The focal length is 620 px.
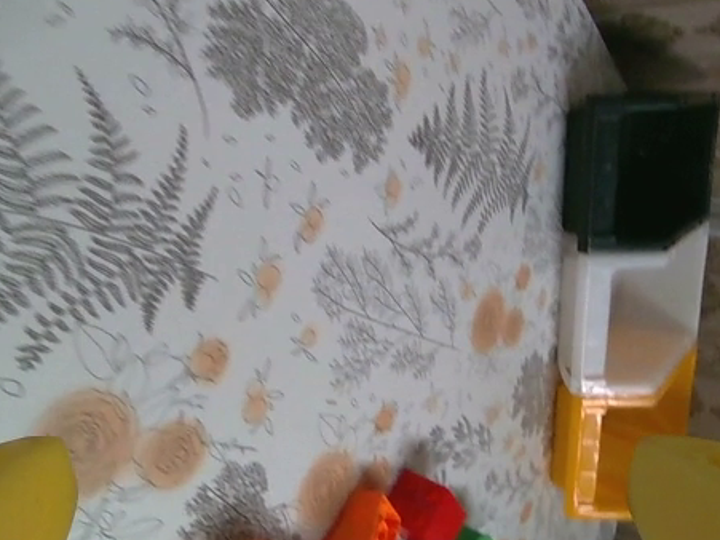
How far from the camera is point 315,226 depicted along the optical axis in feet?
0.969

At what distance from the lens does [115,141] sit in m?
0.214

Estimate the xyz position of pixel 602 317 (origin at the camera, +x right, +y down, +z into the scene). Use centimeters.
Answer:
(19.7, 3.8, 50.9)

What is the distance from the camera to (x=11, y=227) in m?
0.193

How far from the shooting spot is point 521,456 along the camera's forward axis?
0.527m

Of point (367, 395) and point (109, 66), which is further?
point (367, 395)

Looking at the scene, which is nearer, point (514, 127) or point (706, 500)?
point (706, 500)

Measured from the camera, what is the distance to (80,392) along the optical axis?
22.0 centimetres

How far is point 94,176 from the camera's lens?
0.211 m

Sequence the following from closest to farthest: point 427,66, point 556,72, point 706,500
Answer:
point 706,500 → point 427,66 → point 556,72

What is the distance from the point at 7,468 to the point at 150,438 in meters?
0.176

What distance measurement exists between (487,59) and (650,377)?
0.335m

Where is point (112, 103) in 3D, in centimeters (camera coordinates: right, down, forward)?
(-8.5, -5.7, 21.0)

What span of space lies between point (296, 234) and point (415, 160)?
97mm

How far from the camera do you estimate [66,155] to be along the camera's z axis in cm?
20.2

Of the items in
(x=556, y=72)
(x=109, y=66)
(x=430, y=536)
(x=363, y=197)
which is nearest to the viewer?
(x=109, y=66)

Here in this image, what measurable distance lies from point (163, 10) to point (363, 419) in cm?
23.2

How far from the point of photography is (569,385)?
54.3 cm

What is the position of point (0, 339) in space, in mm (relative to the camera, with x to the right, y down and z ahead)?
(-114, 22, 197)

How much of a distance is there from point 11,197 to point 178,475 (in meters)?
0.131

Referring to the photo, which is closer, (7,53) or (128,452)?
(7,53)

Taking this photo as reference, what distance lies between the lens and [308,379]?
311 mm

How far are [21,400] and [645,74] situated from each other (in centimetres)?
59.1
